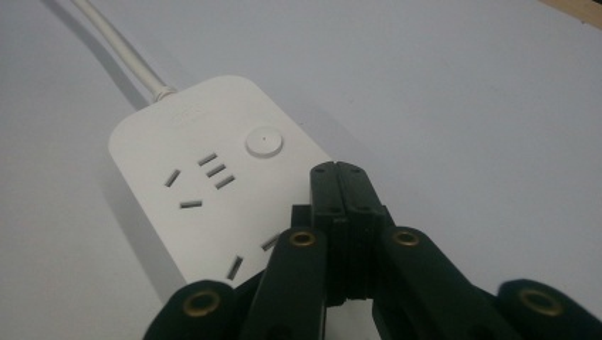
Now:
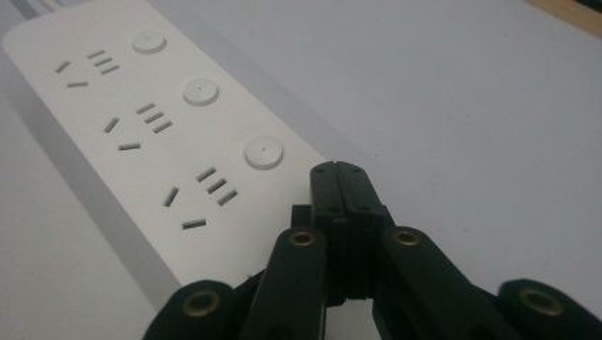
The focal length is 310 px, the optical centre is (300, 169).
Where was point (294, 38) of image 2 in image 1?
[402, 113]
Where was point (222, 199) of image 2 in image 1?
moved
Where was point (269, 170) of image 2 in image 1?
moved
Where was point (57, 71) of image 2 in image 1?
[167, 184]
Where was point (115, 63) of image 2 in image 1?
[230, 172]
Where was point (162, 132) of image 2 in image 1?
hidden
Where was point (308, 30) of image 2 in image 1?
[416, 102]
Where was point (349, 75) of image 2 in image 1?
[472, 164]
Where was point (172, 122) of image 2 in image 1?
hidden
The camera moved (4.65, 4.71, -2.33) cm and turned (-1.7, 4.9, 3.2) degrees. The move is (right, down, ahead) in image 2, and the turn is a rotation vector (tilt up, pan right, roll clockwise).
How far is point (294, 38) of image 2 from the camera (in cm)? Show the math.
In image 1: (402, 113)
Lens distortion: small
Without the rotation = (402, 113) rotated by (1.7, -4.9, -3.2) degrees = (370, 100)
Disparity in x = 370 - 294 = 76 px
Pixels from centre = 370 - 300 = 70 px
Depth = (focal length * move right - pixels from centre * move ahead) / disparity = (310 * 4.65 - 70 * (-2.33)) / 76 = (1441.5 - (-163.1)) / 76 = 1604.6 / 76 = 21.1 cm
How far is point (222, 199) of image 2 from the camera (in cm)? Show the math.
In image 1: it moved, so can't triangulate
Depth by eye ~ 10.8 cm
